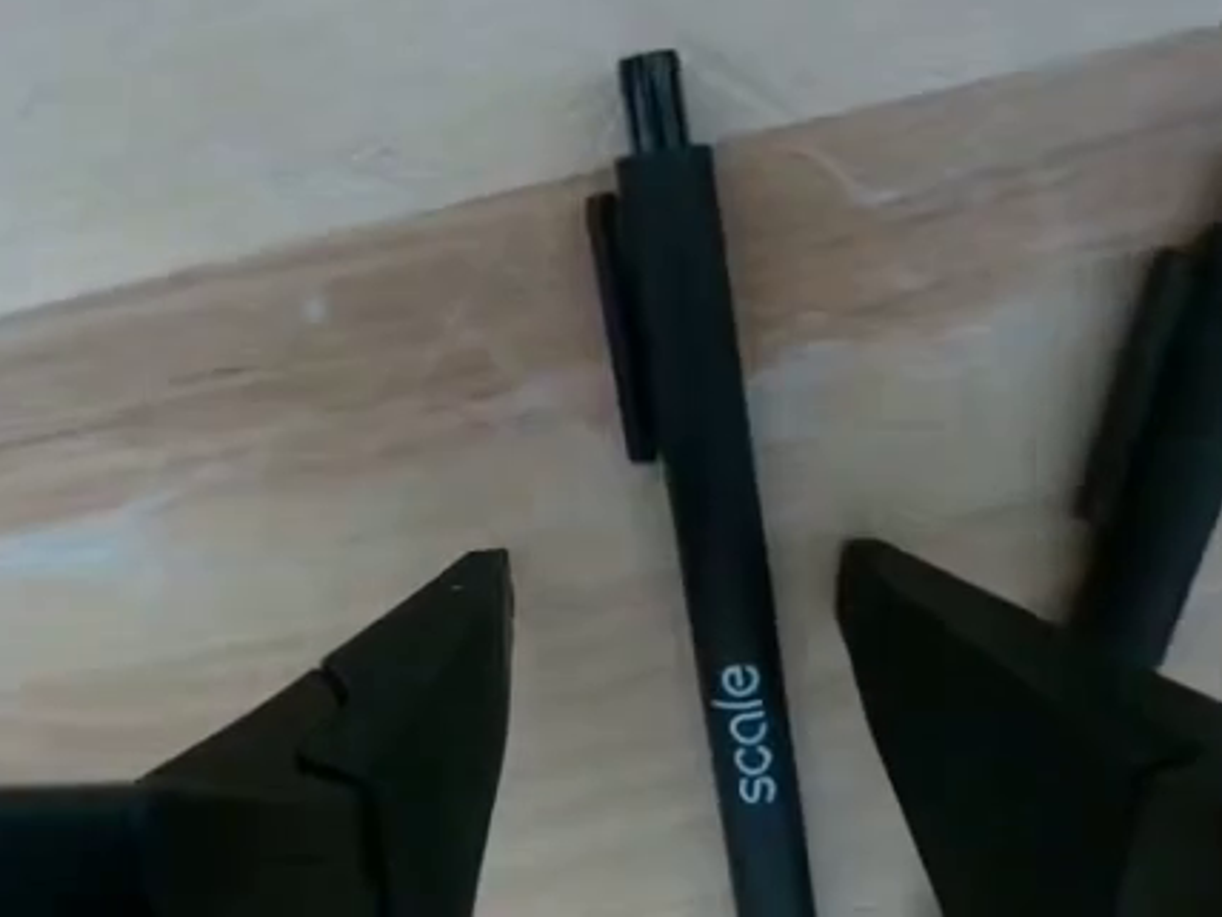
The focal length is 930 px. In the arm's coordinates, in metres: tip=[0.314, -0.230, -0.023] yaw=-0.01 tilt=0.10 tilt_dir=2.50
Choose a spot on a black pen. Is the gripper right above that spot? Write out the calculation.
Black pen: pixel (695, 464)
Going straight down, the gripper lands at: (672, 574)
Error right in the picture ≈ 0.002 m
Error up in the picture ≈ 0.022 m
Picture right, in the arm's axes = (cos(yaw), sin(yaw)) = (cos(-0.01), sin(-0.01)) = (1.000, -0.010)
Picture up, in the arm's axes = (-sin(yaw), cos(yaw)) = (0.010, 1.000)
Move = error right × picture right + error up × picture up = 0.002 × (1.000, -0.010) + 0.022 × (0.010, 1.000) = (0.002, 0.022) m
Target = tip + move = (0.314, -0.230) + (0.002, 0.022) = (0.316, -0.208) m
Distance to move = √(0.002² + 0.022²) = 0.022 m
Lined up (within 0.02 m)? 0.022 ≥ 0.02, so no
